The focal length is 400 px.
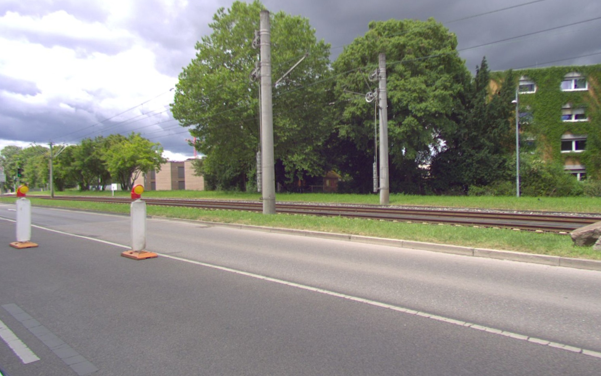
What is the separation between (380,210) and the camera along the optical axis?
18.9m

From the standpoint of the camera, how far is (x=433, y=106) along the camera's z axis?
28506mm

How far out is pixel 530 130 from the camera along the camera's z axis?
34365 millimetres

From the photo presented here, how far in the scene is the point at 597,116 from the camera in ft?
89.9

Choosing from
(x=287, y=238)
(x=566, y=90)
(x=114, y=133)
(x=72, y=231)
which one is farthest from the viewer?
(x=114, y=133)

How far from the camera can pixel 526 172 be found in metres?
28.0

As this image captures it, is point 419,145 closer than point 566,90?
Yes

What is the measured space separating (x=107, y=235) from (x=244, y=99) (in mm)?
24907

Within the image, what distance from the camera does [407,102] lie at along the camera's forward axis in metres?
28.7

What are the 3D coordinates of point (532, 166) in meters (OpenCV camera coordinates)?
(16.38, -1.46, 27.55)

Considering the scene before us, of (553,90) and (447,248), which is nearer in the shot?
(447,248)

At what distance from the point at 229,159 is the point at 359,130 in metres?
17.4

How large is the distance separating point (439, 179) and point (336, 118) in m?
11.4

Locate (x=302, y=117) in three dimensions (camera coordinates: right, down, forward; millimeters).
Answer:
(227, -5910, 34671)

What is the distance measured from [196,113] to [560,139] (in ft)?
104

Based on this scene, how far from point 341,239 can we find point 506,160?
2533 centimetres

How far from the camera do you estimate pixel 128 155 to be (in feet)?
171

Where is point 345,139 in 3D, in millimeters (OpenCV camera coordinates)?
(3693, -3894, 32856)

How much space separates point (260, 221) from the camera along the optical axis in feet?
44.3

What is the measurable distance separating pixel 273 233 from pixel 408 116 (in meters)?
20.4

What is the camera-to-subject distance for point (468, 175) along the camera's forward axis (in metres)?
30.7

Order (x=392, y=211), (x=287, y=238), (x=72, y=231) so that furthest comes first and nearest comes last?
(x=392, y=211), (x=72, y=231), (x=287, y=238)

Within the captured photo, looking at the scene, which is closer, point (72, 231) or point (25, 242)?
point (25, 242)
